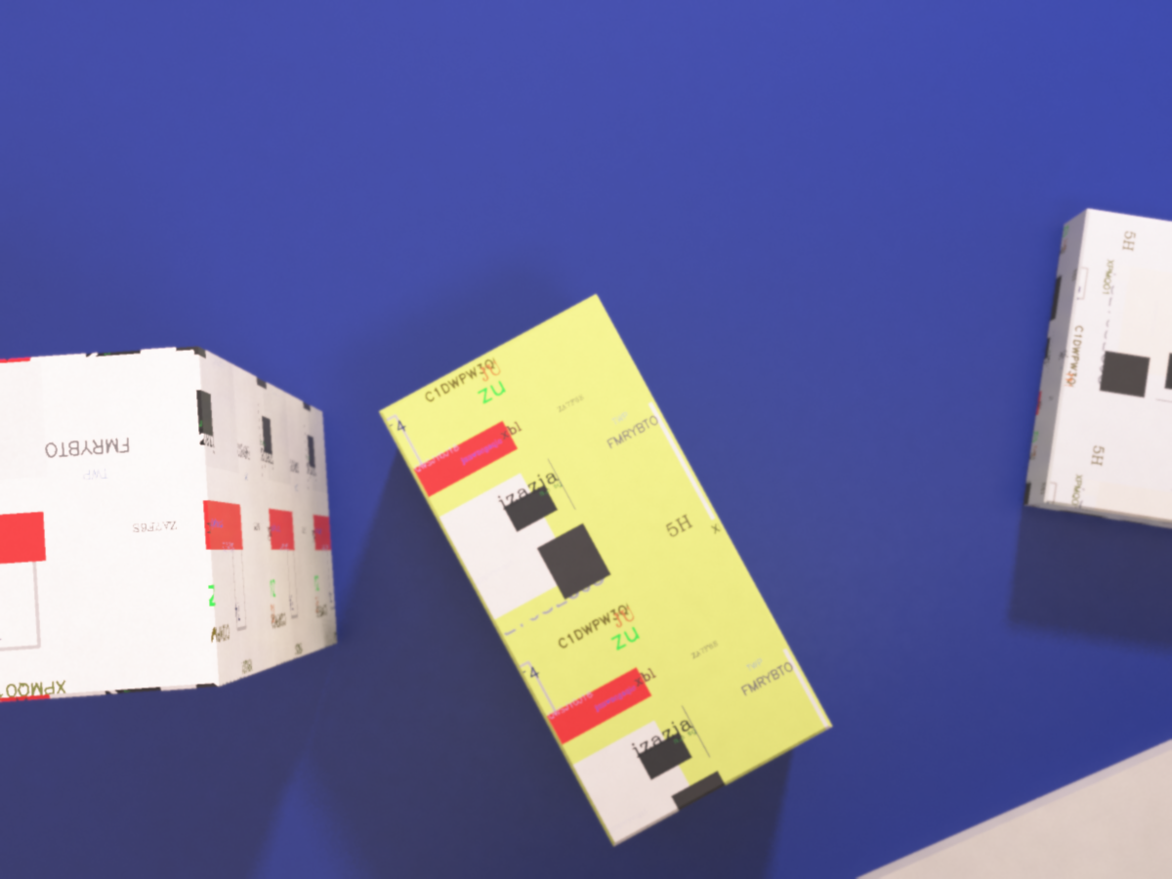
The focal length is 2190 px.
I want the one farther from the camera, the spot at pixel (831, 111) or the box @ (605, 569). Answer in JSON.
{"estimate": "spot at pixel (831, 111)"}

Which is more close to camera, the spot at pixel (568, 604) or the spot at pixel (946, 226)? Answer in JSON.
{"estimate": "spot at pixel (568, 604)"}

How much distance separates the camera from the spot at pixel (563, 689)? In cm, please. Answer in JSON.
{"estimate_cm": 54.7}

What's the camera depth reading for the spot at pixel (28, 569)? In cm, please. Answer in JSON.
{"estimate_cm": 42.3}

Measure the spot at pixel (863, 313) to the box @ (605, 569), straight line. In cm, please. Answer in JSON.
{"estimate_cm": 13.0}

